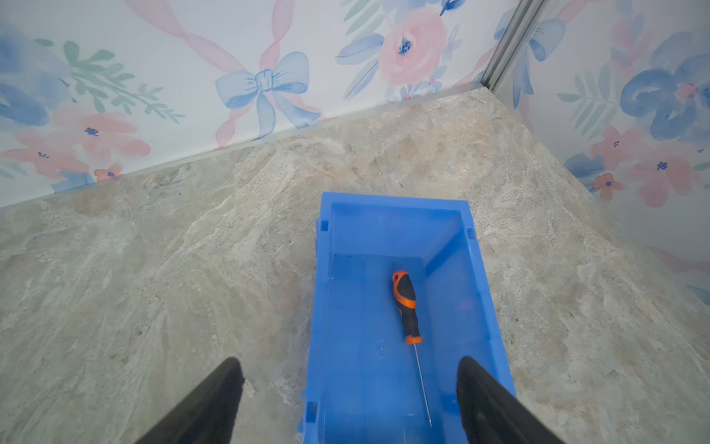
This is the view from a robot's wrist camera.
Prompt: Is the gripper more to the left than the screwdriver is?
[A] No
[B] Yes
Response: [B] Yes

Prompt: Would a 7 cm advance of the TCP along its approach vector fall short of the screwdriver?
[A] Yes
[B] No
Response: [A] Yes

